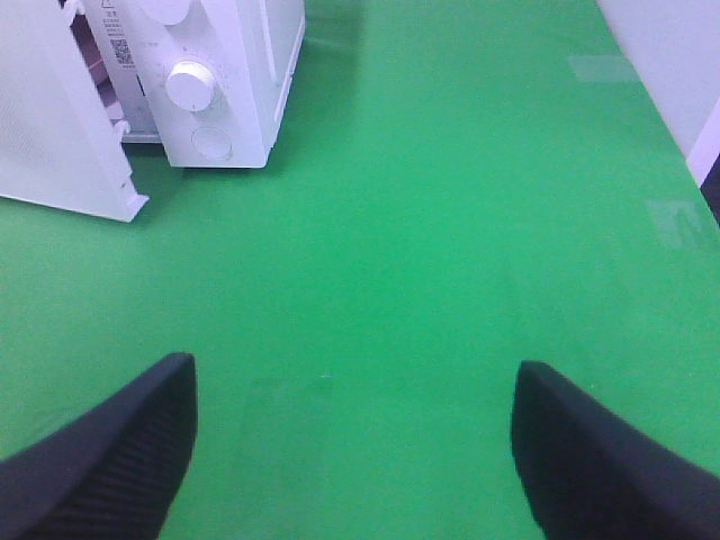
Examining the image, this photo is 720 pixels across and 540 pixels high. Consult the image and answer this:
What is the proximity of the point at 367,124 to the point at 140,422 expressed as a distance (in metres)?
0.530

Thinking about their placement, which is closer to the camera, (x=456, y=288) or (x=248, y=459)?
(x=248, y=459)

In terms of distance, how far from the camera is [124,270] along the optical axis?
18.22 inches

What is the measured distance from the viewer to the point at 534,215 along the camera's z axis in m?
0.497

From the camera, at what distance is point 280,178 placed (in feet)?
1.753

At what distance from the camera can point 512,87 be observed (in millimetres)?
627

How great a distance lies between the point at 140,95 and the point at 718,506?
48.3 centimetres

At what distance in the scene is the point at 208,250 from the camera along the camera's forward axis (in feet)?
1.561

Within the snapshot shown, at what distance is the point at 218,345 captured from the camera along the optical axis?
1.362ft

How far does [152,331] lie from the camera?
1.393ft

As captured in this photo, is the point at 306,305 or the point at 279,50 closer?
the point at 306,305

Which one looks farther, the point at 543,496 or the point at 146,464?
the point at 543,496

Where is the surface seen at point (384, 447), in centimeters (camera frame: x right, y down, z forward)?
(1.5, 12.8, 36.5)

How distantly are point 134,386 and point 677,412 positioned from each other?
388mm

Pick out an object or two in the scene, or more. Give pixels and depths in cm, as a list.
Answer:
- door (56, 134): 42.6 cm

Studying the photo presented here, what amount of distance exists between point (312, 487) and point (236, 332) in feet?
0.420

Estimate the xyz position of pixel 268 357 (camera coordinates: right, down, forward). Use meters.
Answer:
(-0.067, 0.078, 0.408)

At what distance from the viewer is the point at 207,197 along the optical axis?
519 mm
